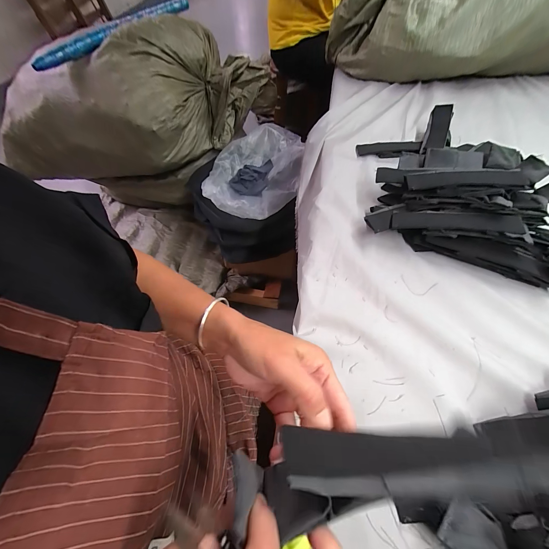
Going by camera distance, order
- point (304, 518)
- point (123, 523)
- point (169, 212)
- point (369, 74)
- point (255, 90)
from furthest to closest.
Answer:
1. point (169, 212)
2. point (255, 90)
3. point (369, 74)
4. point (123, 523)
5. point (304, 518)

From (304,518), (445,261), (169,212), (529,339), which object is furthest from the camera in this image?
(169,212)

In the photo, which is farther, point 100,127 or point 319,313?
point 100,127

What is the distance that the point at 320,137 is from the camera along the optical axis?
0.683m

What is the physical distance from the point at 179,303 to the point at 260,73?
110.6 centimetres

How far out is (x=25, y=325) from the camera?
15.1 centimetres

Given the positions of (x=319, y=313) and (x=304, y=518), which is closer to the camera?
(x=304, y=518)

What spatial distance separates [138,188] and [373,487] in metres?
1.353

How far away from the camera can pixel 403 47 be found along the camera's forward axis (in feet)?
2.287

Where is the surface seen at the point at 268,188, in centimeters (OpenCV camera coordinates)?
(-2.1, -30.7, 93.7)

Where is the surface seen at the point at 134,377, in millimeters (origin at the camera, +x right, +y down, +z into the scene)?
(-110, 81, 206)

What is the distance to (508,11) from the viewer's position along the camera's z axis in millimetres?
630

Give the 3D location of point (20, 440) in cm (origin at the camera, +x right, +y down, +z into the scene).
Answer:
(-14.3, 9.3, 14.8)

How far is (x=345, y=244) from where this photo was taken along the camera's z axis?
475 millimetres

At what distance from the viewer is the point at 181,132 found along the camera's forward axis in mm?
947

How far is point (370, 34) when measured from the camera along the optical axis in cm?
73.9

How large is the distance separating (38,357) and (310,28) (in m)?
1.502

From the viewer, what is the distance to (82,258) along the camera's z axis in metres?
0.214

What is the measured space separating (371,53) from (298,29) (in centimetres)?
58.8

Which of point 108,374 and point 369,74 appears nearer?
point 108,374

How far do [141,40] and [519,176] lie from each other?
1113 mm

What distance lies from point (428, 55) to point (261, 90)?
22.90 inches

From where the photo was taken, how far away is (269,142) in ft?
3.289
